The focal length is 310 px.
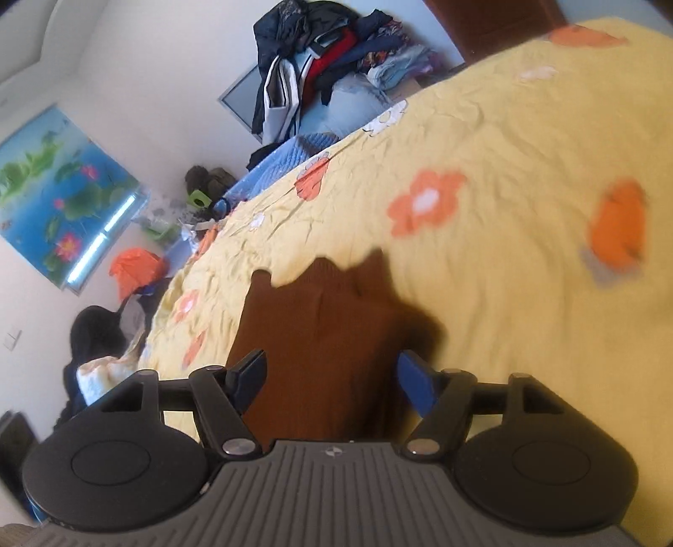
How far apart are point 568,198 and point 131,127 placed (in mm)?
3408

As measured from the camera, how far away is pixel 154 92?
2156mm

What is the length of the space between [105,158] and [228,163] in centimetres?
120.6

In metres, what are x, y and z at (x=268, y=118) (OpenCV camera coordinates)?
(-0.413, -0.945, 1.718)

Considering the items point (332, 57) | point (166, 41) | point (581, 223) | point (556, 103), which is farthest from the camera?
point (166, 41)

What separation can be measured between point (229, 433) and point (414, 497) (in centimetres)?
4.1

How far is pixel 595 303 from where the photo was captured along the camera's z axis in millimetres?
140

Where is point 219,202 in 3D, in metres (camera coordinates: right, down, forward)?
(-0.463, -0.285, 1.164)

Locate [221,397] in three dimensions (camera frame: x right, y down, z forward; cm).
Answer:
(-3.1, 3.3, 7.5)

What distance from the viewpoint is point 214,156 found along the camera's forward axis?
8.796 ft

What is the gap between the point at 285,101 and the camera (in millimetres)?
1606

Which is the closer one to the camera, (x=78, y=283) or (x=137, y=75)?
(x=78, y=283)

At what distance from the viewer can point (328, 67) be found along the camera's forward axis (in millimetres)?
1579

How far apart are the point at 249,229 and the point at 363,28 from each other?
5.440ft

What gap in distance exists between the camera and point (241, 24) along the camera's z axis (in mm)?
1715

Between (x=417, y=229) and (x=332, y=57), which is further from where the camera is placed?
(x=332, y=57)

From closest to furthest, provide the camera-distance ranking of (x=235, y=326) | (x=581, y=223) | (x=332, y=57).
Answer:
(x=581, y=223) → (x=235, y=326) → (x=332, y=57)

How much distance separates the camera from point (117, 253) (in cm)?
204.8

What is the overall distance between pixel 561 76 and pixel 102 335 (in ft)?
4.348

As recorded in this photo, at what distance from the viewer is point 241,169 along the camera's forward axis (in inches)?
109.40

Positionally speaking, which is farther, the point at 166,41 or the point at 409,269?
the point at 166,41

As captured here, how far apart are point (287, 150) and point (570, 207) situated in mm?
895

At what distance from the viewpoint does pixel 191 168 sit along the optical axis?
2746 mm
